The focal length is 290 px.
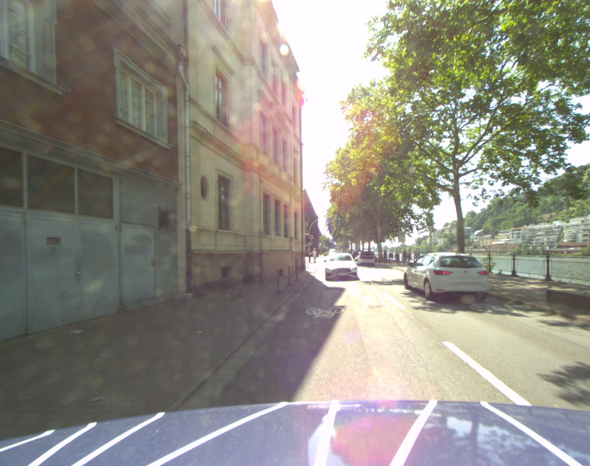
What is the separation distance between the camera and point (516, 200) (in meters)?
16.3

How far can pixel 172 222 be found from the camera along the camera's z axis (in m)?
9.59

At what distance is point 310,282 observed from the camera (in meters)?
15.8

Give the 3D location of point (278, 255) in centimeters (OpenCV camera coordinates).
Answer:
(-77, 125, 1625)

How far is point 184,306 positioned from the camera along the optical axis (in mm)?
8964

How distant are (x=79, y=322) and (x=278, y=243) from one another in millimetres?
10815

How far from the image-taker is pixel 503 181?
15.9 m

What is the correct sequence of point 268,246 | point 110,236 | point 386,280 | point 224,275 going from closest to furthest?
point 110,236 → point 224,275 → point 386,280 → point 268,246

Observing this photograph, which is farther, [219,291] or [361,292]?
[219,291]

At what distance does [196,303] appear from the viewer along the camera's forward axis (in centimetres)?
962

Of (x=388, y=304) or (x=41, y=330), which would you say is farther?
(x=388, y=304)

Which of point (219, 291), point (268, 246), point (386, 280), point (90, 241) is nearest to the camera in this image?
point (90, 241)

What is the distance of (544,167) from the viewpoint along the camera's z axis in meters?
13.8

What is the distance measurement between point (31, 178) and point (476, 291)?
31.6ft

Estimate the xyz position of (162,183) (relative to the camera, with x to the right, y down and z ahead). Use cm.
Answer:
(-363, -136, 897)

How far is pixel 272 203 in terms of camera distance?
16085mm

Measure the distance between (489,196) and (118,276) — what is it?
1976cm

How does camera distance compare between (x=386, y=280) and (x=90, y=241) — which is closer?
(x=90, y=241)

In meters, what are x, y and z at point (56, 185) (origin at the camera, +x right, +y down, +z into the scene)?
(-5.66, -1.10, 8.05)

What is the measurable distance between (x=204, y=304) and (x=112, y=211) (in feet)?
11.5

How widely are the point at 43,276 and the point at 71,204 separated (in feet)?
7.72

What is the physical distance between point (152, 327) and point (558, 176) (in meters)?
20.5

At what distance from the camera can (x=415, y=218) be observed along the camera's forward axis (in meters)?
42.3
